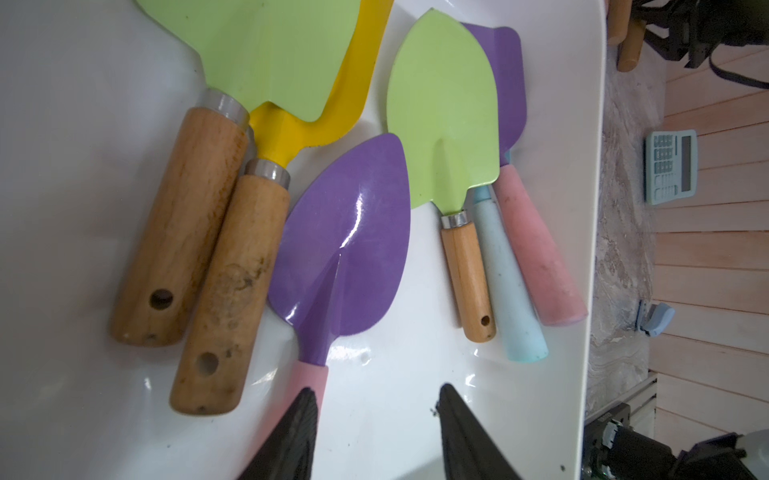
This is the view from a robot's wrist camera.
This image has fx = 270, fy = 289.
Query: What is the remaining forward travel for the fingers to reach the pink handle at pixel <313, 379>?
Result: Approximately 0.025 m.
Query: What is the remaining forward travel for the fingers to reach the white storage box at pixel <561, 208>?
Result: Approximately 0.109 m.
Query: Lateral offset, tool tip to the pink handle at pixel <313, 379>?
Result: Left: 0.030 m.
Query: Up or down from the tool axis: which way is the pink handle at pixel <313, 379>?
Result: Down.
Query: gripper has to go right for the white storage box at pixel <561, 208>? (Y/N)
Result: Y.
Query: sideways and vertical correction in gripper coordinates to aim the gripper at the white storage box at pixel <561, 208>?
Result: Right: 0.123 m, up: 0.027 m.
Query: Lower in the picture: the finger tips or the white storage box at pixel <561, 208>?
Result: The finger tips.
